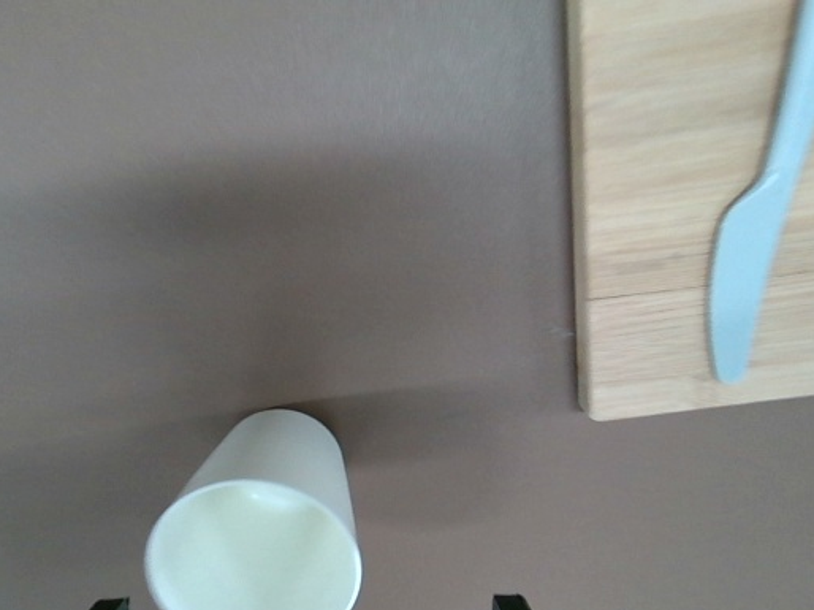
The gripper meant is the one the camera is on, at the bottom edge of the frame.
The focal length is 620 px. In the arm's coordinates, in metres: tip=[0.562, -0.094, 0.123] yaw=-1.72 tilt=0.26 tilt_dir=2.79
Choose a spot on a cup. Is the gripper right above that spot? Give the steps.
Cup: at (209, 555)
Spot straight below the gripper: (326, 499)
Offset right in the picture ≈ -0.046 m
Offset up in the picture ≈ -0.030 m
Picture right, in the arm's axes = (cos(yaw), sin(yaw)) = (cos(-1.72), sin(-1.72)) = (-0.149, -0.989)
Picture up, in the arm's axes = (-sin(yaw), cos(yaw)) = (0.989, -0.149)
Move = offset right × picture right + offset up × picture up = -0.046 × (-0.149, -0.989) + (-0.030) × (0.989, -0.149) = (-0.023, 0.050) m
Goal = tip + move = (0.562, -0.094) + (-0.023, 0.050) = (0.539, -0.044) m
Length of the move = √((-0.023)² + 0.050²) = 0.055 m
Lined up (within 0.02 m)? 0.055 ≥ 0.02, so no
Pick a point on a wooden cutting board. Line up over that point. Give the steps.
Wooden cutting board: at (673, 78)
Spot straight below the gripper: (326, 499)
Offset right in the picture ≈ 0.121 m
Offset up in the picture ≈ 0.137 m
Picture right, in the arm's axes = (cos(yaw), sin(yaw)) = (cos(-1.72), sin(-1.72)) = (-0.149, -0.989)
Picture up, in the arm's axes = (-sin(yaw), cos(yaw)) = (0.989, -0.149)
Move = offset right × picture right + offset up × picture up = 0.121 × (-0.149, -0.989) + 0.137 × (0.989, -0.149) = (0.117, -0.140) m
Goal = tip + move = (0.562, -0.094) + (0.117, -0.140) = (0.679, -0.234) m
Length of the move = √(0.117² + (-0.140)²) = 0.182 m
Lined up to begin with (within 0.02 m)? 0.182 ≥ 0.02, so no
